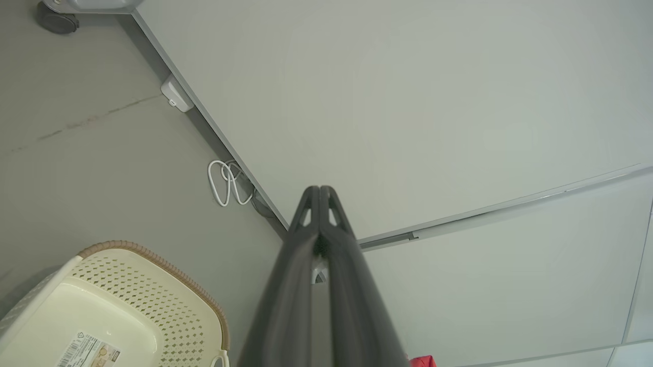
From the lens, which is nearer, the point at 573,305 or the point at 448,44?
the point at 448,44

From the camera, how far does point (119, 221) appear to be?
47.8cm

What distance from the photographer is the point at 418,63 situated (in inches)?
23.53

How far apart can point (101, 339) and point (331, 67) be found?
697 mm

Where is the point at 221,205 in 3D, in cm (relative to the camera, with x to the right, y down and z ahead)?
(-31.7, 8.9, 75.2)

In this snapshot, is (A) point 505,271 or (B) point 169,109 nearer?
(B) point 169,109

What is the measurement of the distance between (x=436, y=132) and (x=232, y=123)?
58.0 cm

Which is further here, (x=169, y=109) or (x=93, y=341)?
(x=169, y=109)

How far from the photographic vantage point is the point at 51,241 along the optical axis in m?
0.37

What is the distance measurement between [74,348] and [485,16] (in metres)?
0.97

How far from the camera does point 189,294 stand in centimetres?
41.8

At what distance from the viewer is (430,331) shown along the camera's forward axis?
3.933 ft

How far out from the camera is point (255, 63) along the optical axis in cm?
63.0

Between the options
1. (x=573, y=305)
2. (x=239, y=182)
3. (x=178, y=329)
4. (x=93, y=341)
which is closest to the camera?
(x=93, y=341)

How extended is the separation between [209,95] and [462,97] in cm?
67.4

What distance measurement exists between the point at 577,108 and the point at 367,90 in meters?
0.54

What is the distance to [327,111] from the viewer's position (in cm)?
68.2

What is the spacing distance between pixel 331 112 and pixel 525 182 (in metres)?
0.62

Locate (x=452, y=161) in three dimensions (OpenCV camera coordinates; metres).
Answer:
(0.371, -0.041, 0.730)

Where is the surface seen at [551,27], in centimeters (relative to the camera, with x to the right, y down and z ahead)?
(50.0, -32.9, 52.4)

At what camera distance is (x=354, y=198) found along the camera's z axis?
2.728 feet

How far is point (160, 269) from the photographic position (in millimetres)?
381

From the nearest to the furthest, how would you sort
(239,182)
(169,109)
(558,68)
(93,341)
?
(93,341)
(558,68)
(169,109)
(239,182)
